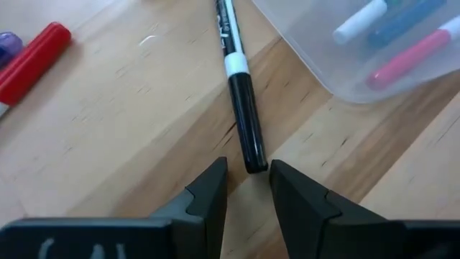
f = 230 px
- With left and right reversed by mistake, which of the purple marker seen at (13, 47) or the black marker seen at (237, 68) would be picked as 'the one on the left'?
= the black marker
- In which direction, right or left, would the purple marker seen at (13, 47) travel across the frame if it were taken away from the middle?
= left
- If you listed the objects in the order a Hebrew reader scans a line, which comes last, the red marker seen at (21, 74) or the black marker seen at (237, 68)?
= the red marker
